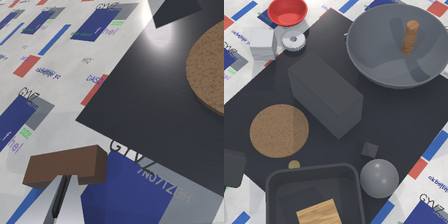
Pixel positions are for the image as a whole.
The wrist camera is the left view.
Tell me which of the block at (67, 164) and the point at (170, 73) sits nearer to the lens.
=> The block at (67, 164).
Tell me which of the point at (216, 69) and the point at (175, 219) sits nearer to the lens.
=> The point at (175, 219).
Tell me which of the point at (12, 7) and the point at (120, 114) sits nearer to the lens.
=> The point at (120, 114).
